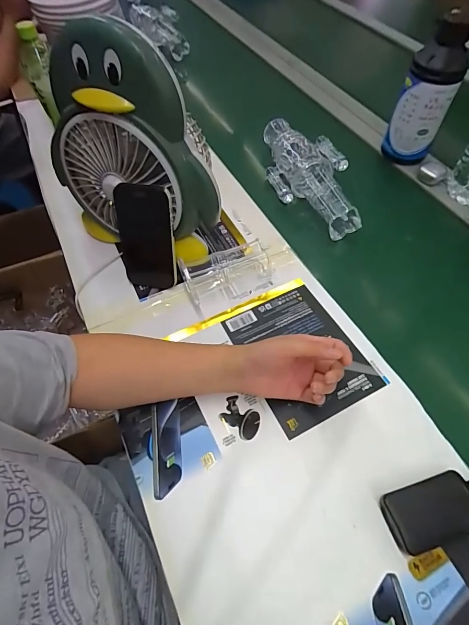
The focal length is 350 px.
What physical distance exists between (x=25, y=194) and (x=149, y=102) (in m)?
0.970

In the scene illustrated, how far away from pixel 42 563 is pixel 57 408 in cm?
15.8

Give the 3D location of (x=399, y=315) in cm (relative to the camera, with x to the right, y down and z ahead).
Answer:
(34.7, 0.7, 74.4)

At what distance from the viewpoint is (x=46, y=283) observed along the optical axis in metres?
0.785

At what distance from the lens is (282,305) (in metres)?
0.514

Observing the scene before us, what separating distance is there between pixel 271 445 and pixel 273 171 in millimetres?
496

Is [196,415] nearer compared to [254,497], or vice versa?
[254,497]

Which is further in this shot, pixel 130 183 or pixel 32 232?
pixel 32 232

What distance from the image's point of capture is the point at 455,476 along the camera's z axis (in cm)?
37.7

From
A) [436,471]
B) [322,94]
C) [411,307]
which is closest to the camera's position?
[436,471]

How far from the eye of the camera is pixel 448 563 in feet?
1.145

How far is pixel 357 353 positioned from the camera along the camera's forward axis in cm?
46.6

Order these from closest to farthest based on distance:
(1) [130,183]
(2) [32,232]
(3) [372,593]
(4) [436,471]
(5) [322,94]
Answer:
(3) [372,593] → (4) [436,471] → (1) [130,183] → (5) [322,94] → (2) [32,232]

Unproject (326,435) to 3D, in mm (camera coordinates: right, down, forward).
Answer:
(107, 144, 413)

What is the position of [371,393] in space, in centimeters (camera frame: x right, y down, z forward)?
(16.9, 10.0, 43.6)

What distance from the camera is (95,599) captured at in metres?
0.273

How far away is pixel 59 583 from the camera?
0.849 feet

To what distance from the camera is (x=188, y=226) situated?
523 mm

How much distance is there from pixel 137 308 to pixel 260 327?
186 millimetres

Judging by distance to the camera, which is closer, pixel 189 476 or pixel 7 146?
pixel 189 476

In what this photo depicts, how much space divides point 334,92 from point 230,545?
41.73 inches

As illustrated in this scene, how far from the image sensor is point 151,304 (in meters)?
0.527

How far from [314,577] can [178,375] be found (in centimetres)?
23.9
